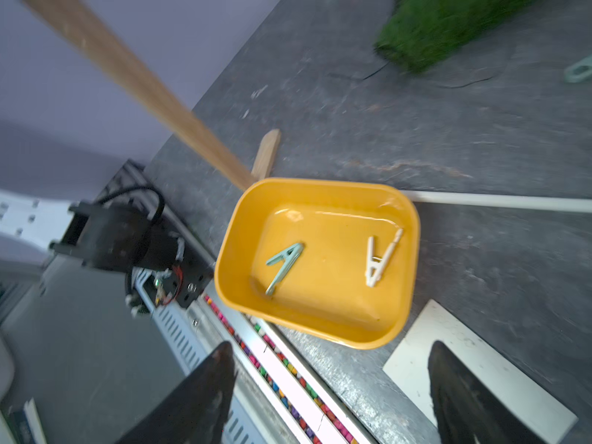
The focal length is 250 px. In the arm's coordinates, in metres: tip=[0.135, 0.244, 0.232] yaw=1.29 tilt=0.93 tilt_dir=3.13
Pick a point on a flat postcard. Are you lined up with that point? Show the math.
Flat postcard: pixel (526, 400)
Where the gripper would land if it went straight down: (385, 344)
Gap right in the image ≈ 0.118 m
Gap up in the image ≈ -0.045 m
Image right, in the arm's axes = (cos(yaw), sin(yaw)) = (cos(1.29), sin(1.29)) = (0.277, 0.961)
Image up, in the arm's axes = (-sin(yaw), cos(yaw)) = (-0.961, 0.277)
Move = gap right × image right + gap up × image up = 0.118 × (0.277, 0.961) + (-0.045) × (-0.961, 0.277) = (0.076, 0.101) m
New position = tip + move = (0.135, 0.244) + (0.076, 0.101) = (0.211, 0.345) m
Distance to move = √(0.076² + 0.101²) = 0.126 m
Lined up (within 0.02 m)? 0.126 ≥ 0.02, so no
